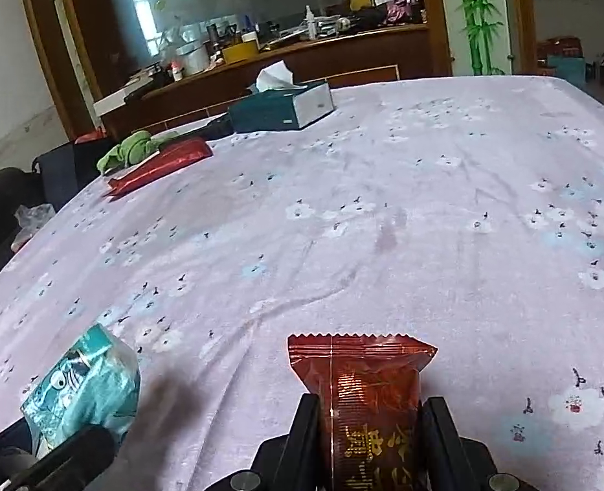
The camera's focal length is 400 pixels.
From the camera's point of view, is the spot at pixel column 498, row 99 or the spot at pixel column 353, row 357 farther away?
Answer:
The spot at pixel column 498, row 99.
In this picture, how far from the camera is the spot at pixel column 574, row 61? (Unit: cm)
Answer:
303.9 cm.
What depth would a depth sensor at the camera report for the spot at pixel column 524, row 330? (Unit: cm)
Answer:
16.6 cm.
